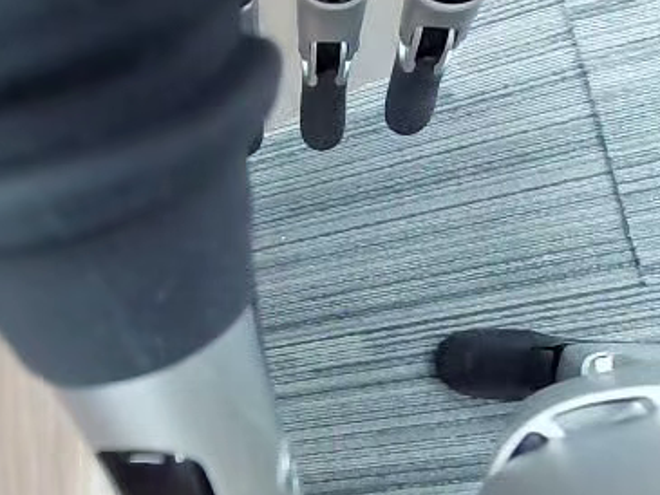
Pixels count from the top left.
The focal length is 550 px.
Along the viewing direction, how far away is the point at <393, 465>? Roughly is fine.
Approx. 56 centimetres
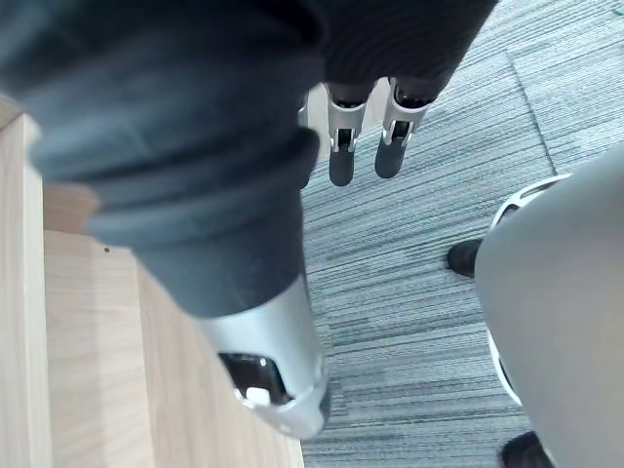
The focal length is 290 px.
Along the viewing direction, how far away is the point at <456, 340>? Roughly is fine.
Approx. 53 centimetres
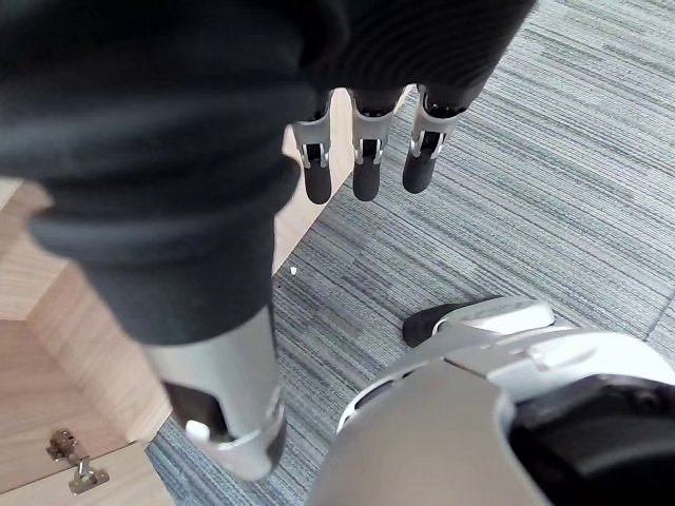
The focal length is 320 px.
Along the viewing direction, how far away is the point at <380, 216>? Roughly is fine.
Approx. 63 centimetres
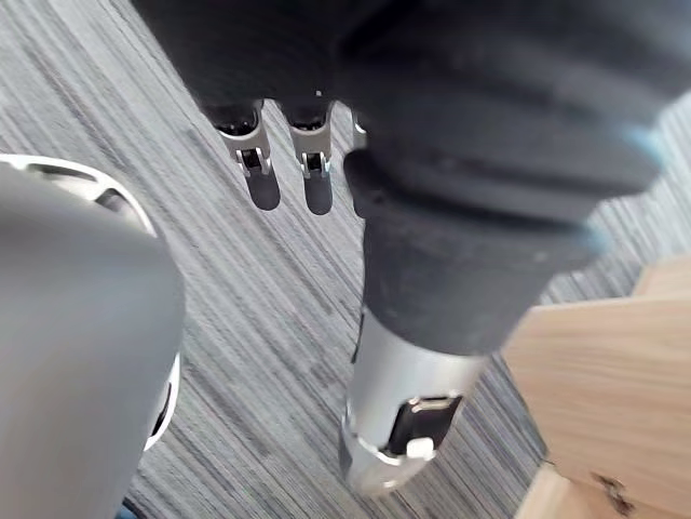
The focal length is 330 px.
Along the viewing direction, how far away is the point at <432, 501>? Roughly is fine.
Approx. 67 centimetres
